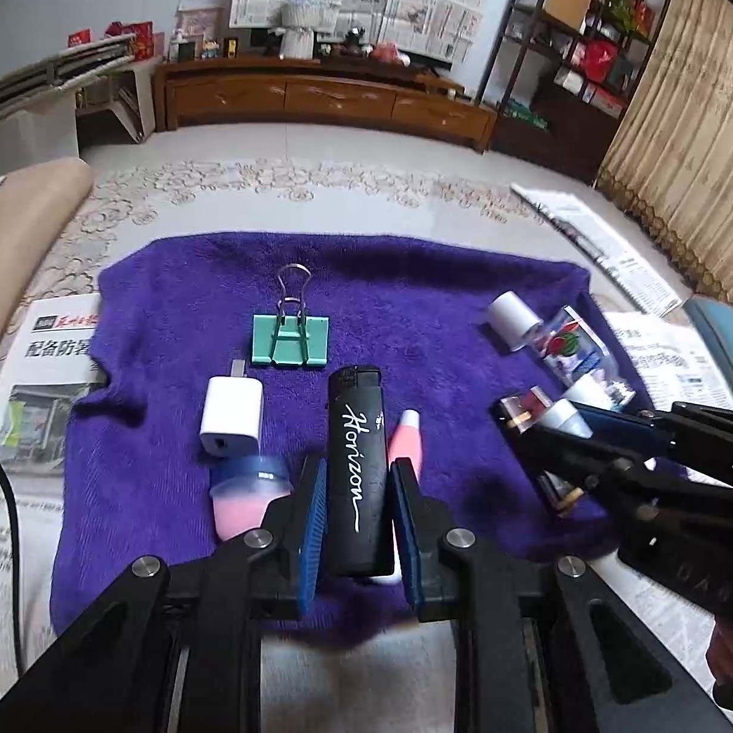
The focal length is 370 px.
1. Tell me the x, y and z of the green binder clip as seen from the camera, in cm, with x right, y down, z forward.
(-3.9, -1.9, 19.6)
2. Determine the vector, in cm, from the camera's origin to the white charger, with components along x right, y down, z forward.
(-5.2, 2.3, 14.7)
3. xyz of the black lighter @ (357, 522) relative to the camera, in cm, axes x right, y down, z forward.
(0.0, 4.6, 11.0)
